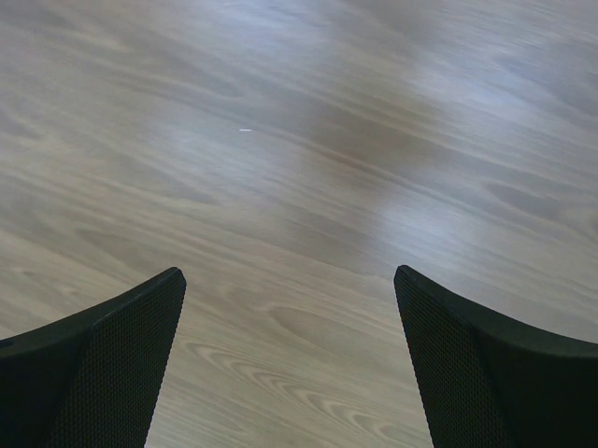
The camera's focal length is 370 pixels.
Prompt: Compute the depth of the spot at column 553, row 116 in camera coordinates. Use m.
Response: 0.181 meters

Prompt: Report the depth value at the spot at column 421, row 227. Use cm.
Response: 21.9 centimeters

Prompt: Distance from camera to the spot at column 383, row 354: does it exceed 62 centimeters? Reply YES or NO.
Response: NO

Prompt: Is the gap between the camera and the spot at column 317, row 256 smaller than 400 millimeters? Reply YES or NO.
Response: YES

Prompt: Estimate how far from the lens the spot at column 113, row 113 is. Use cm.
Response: 23.1 centimeters

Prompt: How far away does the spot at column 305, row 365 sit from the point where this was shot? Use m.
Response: 0.284 meters

